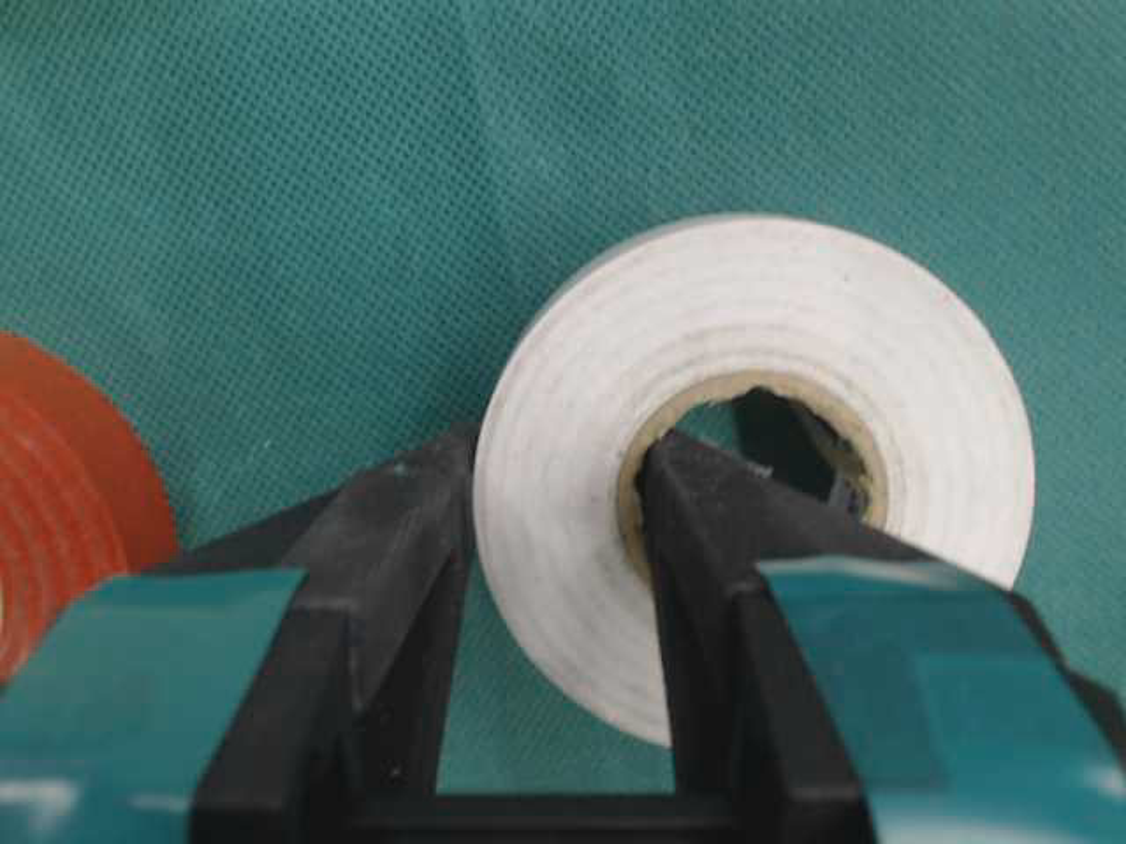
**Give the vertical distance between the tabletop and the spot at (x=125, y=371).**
0.000 metres.

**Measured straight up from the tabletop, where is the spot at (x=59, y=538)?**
0.018 metres.

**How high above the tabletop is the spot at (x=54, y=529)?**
0.018 metres.

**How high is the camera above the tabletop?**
0.163 metres.

